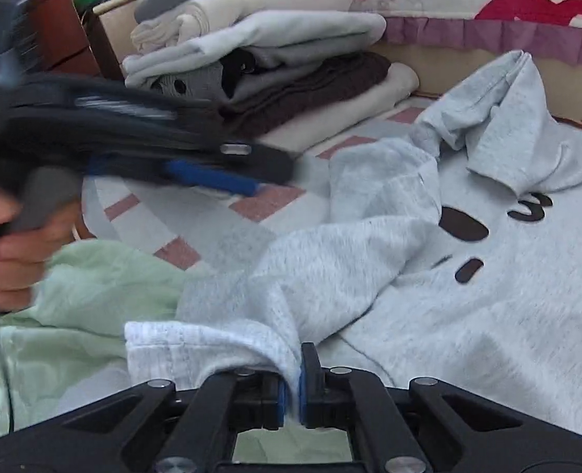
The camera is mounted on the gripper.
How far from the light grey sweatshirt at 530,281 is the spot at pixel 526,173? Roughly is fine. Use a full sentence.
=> The distance separating the spot at pixel 526,173 and the light grey sweatshirt at 530,281 is roughly 13 centimetres.
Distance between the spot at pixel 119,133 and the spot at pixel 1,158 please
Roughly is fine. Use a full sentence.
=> A straight line from the spot at pixel 119,133 to the spot at pixel 1,158 would be 6 centimetres long.
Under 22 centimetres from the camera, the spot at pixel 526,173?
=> No
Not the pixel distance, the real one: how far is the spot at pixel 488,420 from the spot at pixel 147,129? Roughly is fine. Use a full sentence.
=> The distance from the spot at pixel 488,420 to the spot at pixel 147,129 is 15 centimetres.
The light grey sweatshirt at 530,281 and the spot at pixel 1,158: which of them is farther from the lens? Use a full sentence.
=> Between the light grey sweatshirt at 530,281 and the spot at pixel 1,158, the one lying at greater depth is the light grey sweatshirt at 530,281.
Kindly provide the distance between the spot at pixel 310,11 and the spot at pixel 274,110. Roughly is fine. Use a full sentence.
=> The actual distance between the spot at pixel 310,11 and the spot at pixel 274,110 is close to 15 centimetres.
